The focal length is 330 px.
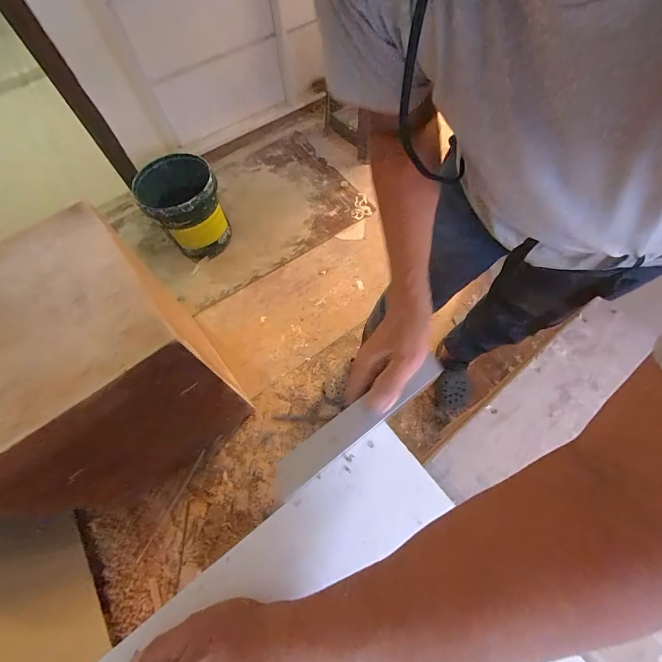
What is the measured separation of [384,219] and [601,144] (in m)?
0.236

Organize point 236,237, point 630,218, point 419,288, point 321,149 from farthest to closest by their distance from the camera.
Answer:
point 321,149 → point 236,237 → point 419,288 → point 630,218

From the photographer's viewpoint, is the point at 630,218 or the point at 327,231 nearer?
the point at 630,218

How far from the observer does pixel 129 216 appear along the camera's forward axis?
164.0 centimetres

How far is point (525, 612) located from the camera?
142 millimetres

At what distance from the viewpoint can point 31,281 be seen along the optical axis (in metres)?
0.688

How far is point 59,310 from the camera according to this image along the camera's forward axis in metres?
0.674

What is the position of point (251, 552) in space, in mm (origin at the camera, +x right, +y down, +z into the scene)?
(-72, 201, 301)

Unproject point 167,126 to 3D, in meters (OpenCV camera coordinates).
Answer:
(-0.776, -0.969, 1.575)

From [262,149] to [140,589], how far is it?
6.370ft

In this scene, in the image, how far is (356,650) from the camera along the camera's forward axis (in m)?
0.195

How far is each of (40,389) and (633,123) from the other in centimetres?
83.0

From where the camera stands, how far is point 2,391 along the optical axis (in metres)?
0.589

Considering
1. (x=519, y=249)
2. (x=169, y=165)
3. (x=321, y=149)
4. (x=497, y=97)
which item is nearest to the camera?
(x=497, y=97)

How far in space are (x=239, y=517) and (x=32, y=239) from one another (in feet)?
2.910

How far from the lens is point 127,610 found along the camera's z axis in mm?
895

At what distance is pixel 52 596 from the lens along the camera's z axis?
100.6cm

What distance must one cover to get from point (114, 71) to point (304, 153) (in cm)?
85.9

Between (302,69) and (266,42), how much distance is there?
0.740 ft

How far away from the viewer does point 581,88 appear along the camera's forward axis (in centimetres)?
18.1

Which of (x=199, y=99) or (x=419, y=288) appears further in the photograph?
(x=199, y=99)

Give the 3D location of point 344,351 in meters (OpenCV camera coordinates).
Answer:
(0.050, 0.079, 1.248)

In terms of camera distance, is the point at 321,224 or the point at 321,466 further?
the point at 321,224
